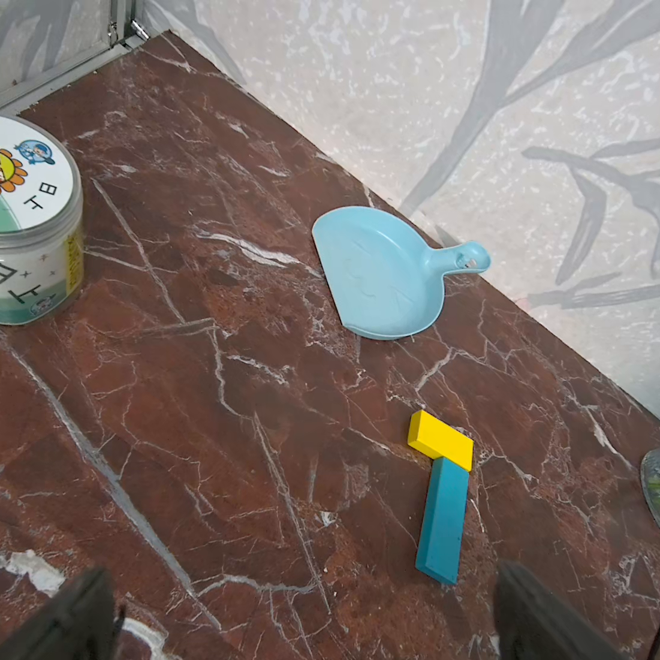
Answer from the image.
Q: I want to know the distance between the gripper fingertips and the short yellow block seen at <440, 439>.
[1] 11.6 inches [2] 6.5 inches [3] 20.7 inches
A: 1
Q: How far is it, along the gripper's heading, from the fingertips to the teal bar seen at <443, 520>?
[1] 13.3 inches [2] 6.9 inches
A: 2
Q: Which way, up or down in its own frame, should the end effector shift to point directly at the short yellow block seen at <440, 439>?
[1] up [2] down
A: 2
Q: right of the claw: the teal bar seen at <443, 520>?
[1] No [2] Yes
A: 2
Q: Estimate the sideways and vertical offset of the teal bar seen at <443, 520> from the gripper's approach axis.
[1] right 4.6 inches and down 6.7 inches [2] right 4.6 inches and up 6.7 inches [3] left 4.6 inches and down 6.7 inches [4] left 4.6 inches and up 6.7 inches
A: 1
